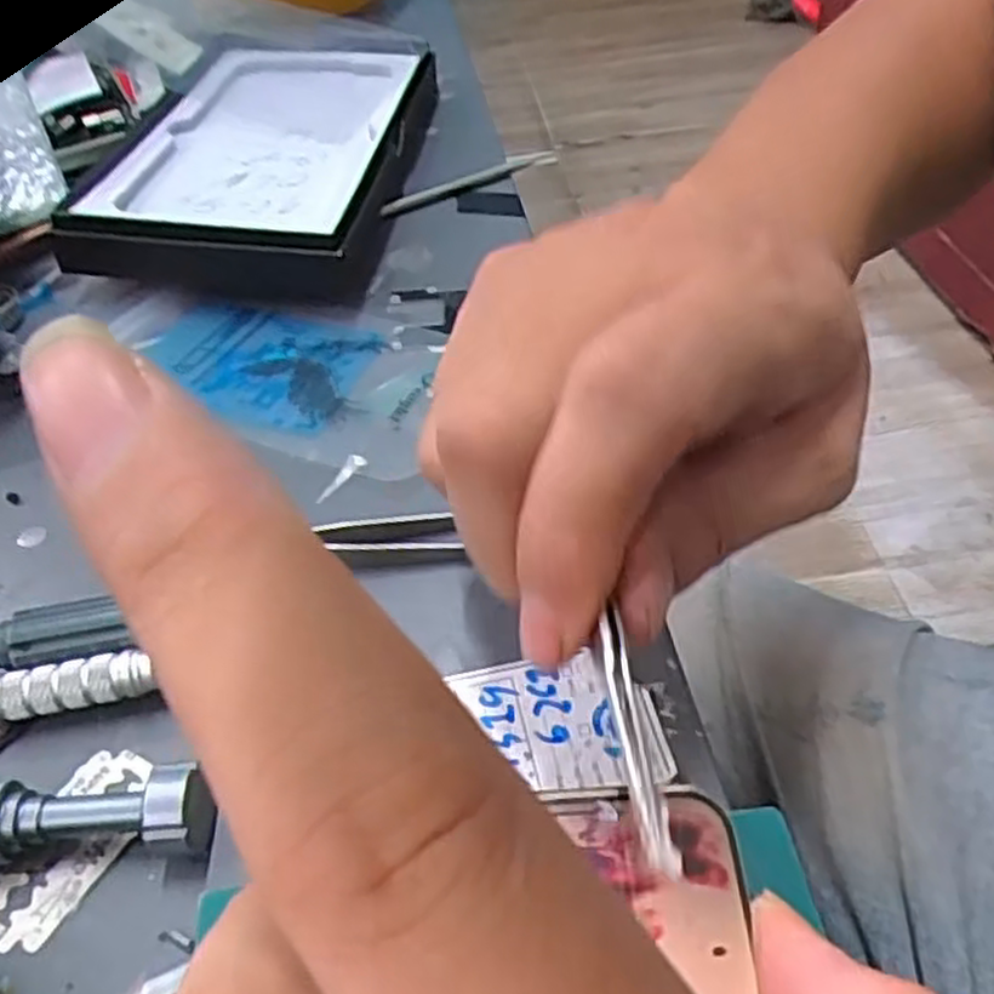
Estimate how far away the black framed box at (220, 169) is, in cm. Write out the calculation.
Edge pixels: (62, 271), (432, 54)
Physical size ≈ 17.5 cm
Size in pixels = √((432 - 62)² + (271 - 54)²) = 429 px
Focal length ≈ 920 px
Depth = focal length × physical size / size in pixels = 920 × 17.5 / 429 = 37.5 cm
